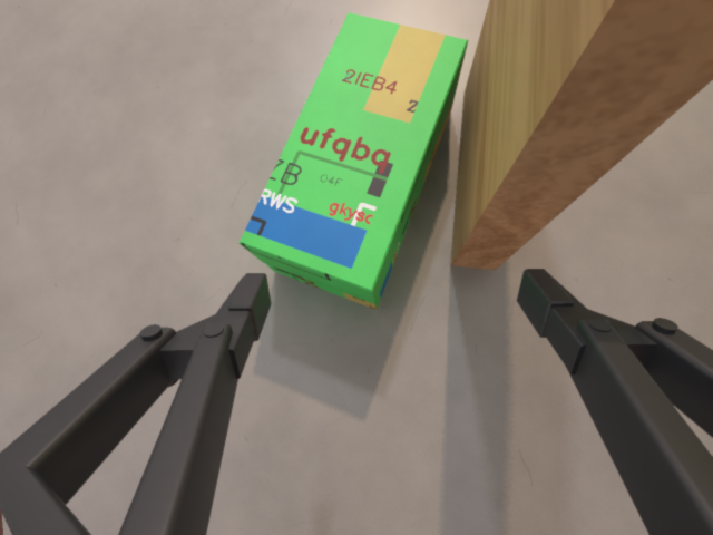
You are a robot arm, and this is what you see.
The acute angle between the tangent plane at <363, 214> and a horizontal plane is 0°.
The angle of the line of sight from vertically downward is 15°.
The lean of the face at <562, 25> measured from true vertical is 0°.
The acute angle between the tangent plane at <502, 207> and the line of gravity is 0°.
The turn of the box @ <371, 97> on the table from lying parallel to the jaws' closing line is 68°.
